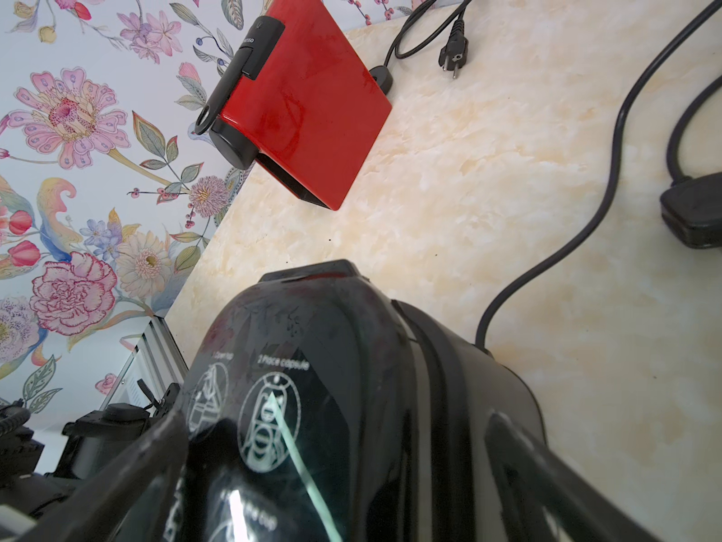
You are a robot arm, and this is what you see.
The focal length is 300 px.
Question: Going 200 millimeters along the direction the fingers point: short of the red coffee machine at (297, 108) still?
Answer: Yes

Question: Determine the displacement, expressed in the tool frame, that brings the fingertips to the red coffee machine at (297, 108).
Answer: Left: 53 millimeters, up: 77 millimeters, forward: 356 millimeters

